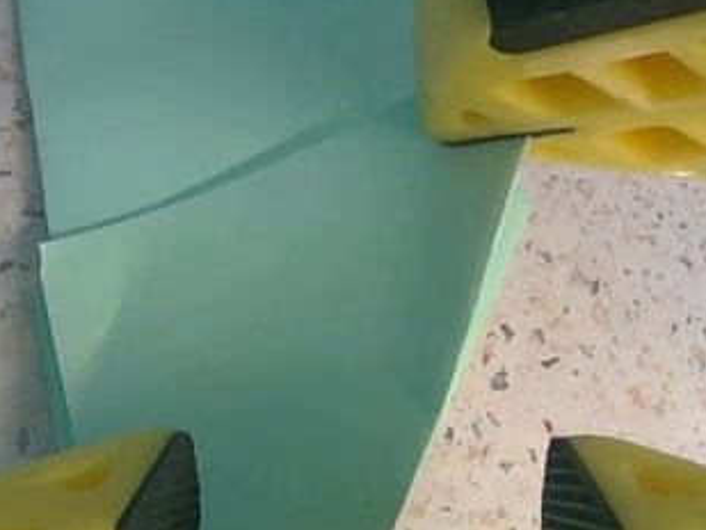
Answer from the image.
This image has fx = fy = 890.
Any idea how far the folded paper near [245, 179] is from the point at [556, 204]?
=> It comes to 67 mm.
If you measured from the camera, how much farther would the point at [508, 327] be than the point at [213, 382]?
=> Depth difference is 25 mm.
Estimate the camera's range to the folded paper near [245, 179].
=> Around 161 mm.
Is the point at [613, 39] more distant from the camera than 170 mm? Return a boolean.
=> False
Am I right that the point at [599, 206] is closer to the camera than the point at [638, 469], or not? Return a boolean.
=> False
Estimate how far from the lens the point at [368, 30] is.
=> Around 185 mm.
